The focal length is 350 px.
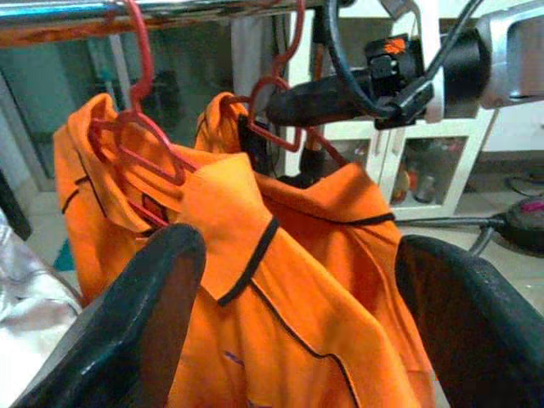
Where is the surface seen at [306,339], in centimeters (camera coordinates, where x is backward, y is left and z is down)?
(-22.9, -2.2, 9.0)

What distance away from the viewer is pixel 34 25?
0.461 feet

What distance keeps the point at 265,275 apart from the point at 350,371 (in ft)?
0.265

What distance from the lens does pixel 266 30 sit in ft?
4.069

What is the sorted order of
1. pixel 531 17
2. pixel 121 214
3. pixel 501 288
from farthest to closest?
pixel 121 214, pixel 531 17, pixel 501 288

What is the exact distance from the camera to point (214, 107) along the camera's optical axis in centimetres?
37.7

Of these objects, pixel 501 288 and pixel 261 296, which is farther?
pixel 261 296

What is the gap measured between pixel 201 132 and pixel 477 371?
14.74 inches

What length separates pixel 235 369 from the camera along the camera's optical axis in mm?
271

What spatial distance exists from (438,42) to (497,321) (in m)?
0.210

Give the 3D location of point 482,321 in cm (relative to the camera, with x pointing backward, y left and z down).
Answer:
(-6.5, -4.0, 2.2)

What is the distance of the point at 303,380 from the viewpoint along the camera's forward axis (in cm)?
23.8

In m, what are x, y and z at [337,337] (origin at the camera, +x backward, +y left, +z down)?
(-0.219, -0.041, 0.085)

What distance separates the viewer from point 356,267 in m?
0.290

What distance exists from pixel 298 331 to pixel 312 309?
19 millimetres

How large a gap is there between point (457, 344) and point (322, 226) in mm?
223

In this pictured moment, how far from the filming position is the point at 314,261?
21.7cm

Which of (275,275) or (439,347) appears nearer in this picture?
(439,347)

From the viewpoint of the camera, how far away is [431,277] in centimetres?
8.4

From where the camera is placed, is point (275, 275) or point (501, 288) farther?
point (275, 275)

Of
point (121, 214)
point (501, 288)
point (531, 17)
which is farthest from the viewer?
point (121, 214)

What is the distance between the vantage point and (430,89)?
8.48 inches
